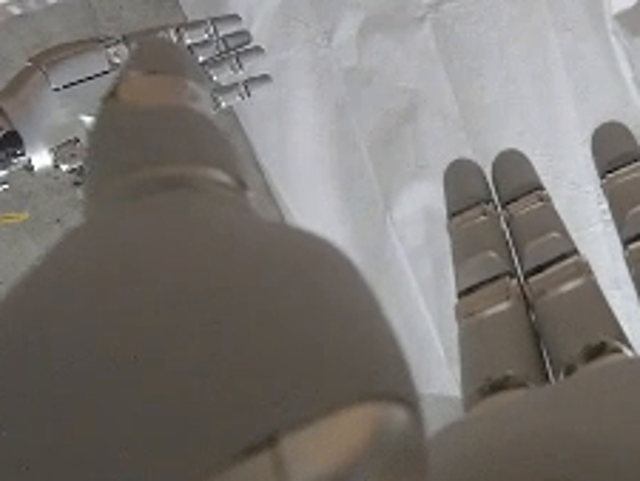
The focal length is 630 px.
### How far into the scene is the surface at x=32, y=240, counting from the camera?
About 40.0 in.

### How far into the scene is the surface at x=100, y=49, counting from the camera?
About 22.1 in.

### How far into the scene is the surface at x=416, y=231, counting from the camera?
About 43.7 in.

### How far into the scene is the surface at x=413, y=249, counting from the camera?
About 44.7 in.

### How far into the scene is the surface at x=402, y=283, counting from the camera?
About 47.0 in.

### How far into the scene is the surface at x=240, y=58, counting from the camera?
About 23.5 in.

